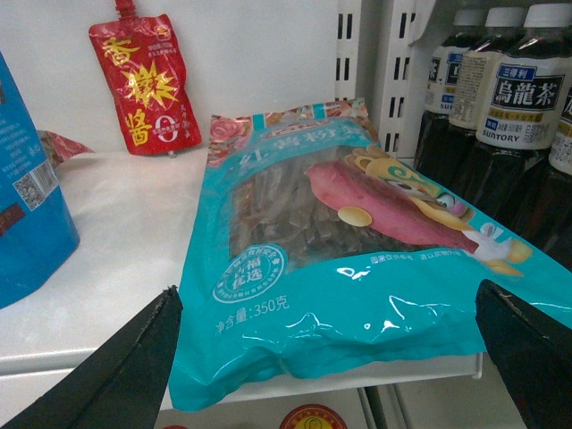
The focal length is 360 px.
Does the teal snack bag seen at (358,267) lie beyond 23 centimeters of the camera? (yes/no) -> no
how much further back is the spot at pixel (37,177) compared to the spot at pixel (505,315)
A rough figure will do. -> roughly 14 centimeters
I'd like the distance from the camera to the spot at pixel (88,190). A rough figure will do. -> roughly 36 centimeters
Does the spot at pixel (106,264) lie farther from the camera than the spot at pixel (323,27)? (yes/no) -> no
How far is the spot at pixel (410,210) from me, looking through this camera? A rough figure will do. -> roughly 22 centimeters
